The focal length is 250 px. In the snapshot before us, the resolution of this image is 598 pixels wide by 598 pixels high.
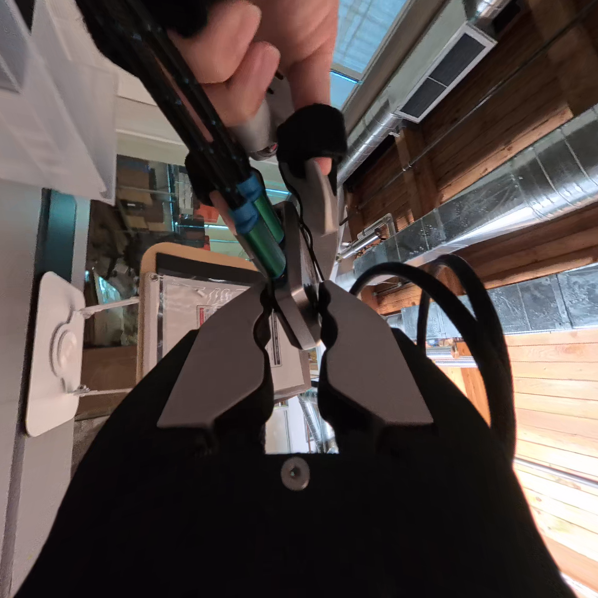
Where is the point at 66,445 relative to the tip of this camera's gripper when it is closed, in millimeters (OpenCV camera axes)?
(-386, 250, 272)

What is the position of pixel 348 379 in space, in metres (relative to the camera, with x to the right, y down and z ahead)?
(0.015, 0.024, 0.074)

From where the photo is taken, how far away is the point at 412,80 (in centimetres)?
204.8

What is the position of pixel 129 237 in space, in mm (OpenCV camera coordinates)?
(-2706, -986, 4003)

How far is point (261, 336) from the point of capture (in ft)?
0.322

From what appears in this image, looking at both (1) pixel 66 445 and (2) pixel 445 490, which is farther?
(1) pixel 66 445

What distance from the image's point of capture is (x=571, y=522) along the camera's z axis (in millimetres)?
1844

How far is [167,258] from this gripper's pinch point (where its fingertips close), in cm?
36.9

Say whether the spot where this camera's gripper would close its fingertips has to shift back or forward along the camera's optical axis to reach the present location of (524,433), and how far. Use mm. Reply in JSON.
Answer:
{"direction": "forward", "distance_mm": 1951}

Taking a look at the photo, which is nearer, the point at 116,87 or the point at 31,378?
the point at 31,378

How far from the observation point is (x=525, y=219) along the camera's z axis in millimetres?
1533

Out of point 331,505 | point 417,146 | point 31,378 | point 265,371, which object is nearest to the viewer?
point 331,505

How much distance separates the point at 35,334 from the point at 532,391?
9.559ft

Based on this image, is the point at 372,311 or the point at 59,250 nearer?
the point at 372,311

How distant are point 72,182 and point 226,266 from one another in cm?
26.2

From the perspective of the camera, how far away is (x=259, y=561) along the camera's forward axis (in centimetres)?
4.0

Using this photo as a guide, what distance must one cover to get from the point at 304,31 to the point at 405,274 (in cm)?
11.5

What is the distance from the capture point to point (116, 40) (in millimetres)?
72

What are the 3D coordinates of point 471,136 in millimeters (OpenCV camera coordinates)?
(1654, -1564, 2412)

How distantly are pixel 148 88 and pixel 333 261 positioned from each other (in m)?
0.118

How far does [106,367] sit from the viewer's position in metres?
2.270

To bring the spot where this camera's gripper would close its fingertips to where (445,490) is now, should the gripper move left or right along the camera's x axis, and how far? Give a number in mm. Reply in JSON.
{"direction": "right", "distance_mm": 29}

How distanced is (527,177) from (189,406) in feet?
6.787

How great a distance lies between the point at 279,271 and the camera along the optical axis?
120 mm

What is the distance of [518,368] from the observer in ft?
6.969

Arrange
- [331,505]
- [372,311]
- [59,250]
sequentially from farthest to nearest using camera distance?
[59,250] > [372,311] > [331,505]

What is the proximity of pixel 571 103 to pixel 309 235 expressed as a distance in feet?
8.419
